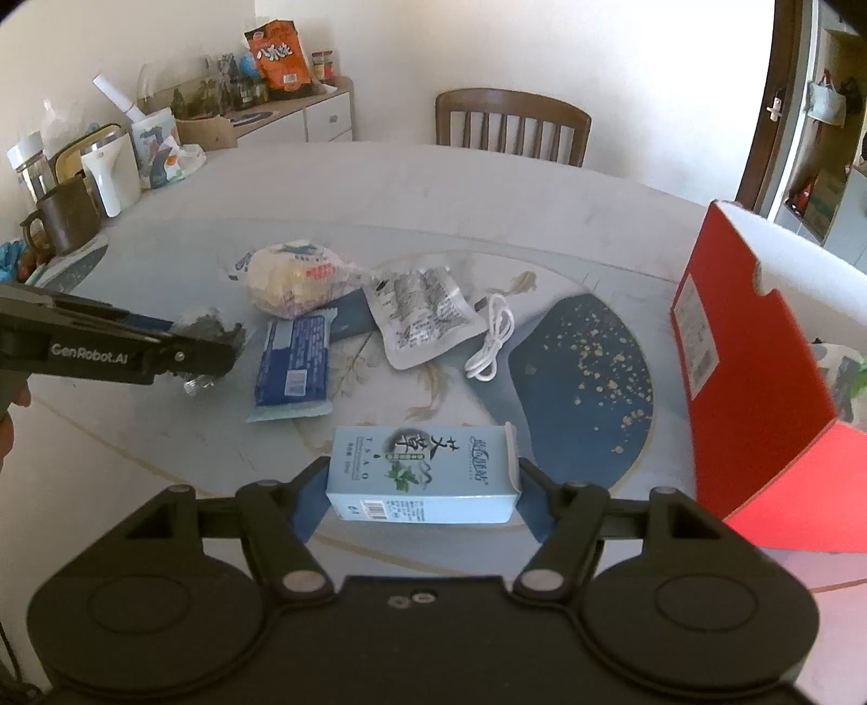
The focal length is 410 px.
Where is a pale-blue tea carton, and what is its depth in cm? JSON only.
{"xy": [426, 475], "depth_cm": 12.7}
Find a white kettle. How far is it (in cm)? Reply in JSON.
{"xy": [111, 174], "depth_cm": 42.3}
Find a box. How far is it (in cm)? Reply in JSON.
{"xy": [754, 375], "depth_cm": 15.5}
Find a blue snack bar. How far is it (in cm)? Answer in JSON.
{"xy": [296, 361], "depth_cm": 23.8}
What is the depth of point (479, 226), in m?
0.387
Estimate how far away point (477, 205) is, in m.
0.423
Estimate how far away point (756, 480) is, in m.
0.132
